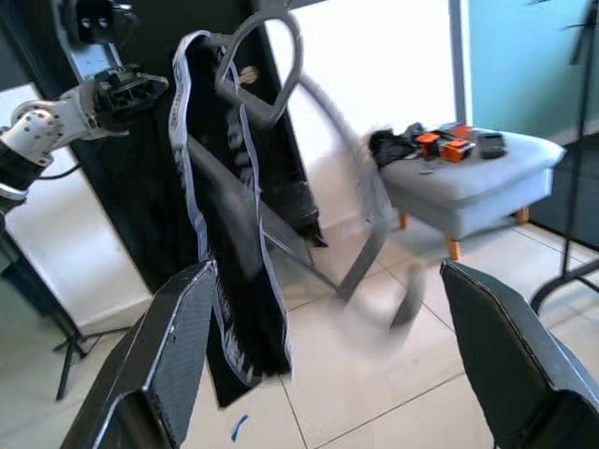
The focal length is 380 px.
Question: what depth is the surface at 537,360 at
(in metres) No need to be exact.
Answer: 0.07m.

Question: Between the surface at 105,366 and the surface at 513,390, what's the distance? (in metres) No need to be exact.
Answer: 0.08m.

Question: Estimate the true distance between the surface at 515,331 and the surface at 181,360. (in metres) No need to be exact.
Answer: 0.07m.

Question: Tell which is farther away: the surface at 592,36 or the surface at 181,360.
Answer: The surface at 592,36.

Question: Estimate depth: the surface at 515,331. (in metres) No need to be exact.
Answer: 0.07m.

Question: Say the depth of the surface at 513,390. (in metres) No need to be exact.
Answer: 0.07m.

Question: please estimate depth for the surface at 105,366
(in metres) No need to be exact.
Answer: 0.07m.

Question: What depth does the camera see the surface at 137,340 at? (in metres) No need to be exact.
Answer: 0.07m.

